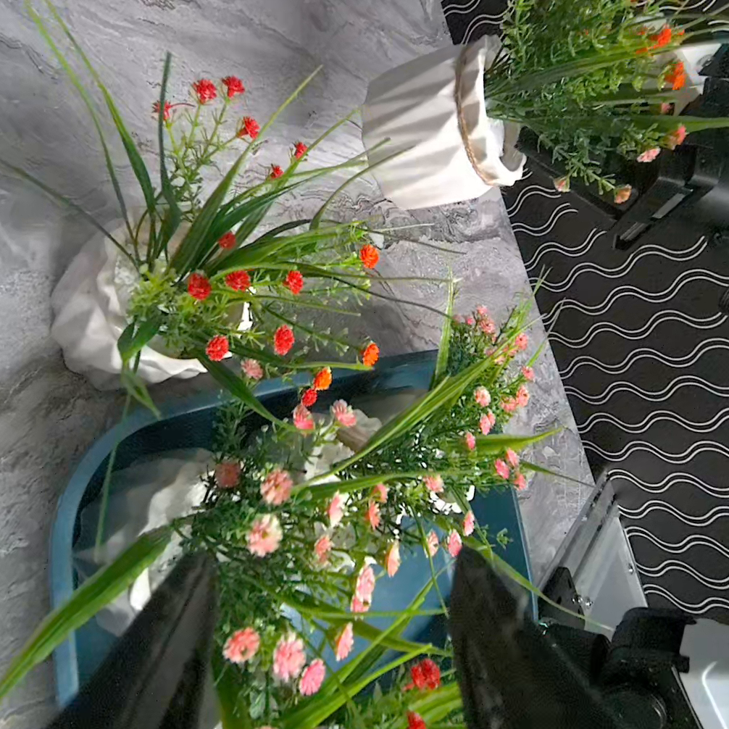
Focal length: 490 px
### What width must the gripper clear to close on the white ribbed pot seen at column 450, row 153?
8 centimeters

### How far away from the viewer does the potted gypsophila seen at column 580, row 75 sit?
27 centimeters

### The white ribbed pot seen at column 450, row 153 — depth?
31 centimeters

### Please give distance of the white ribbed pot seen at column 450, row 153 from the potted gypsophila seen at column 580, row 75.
8 centimeters

